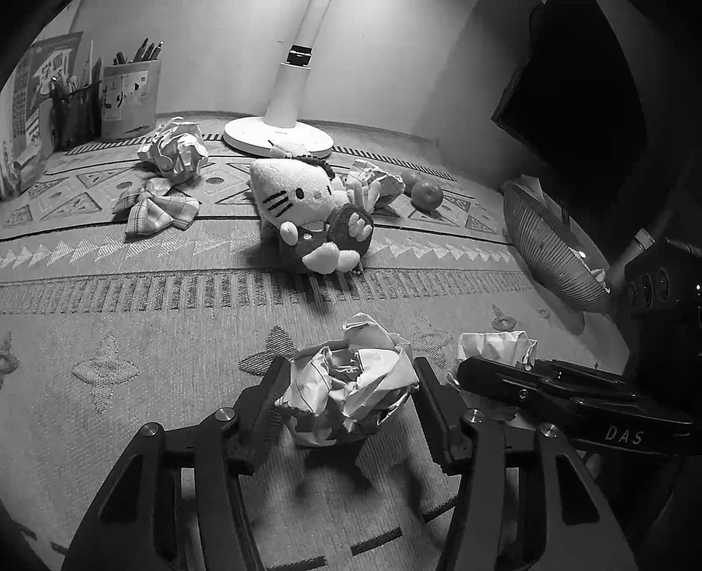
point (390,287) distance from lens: 20.2 centimetres
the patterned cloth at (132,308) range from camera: 12.0 centimetres
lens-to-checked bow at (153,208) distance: 15.8 centimetres
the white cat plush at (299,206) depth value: 15.4 centimetres
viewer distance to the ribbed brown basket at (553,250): 25.1 centimetres
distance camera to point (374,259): 21.9 centimetres
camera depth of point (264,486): 9.2 centimetres
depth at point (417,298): 20.4 centimetres
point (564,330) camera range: 26.3 centimetres
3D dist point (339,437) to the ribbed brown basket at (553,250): 31.2 centimetres
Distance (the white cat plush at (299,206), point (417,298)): 11.2 centimetres
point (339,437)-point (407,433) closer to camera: point (339,437)
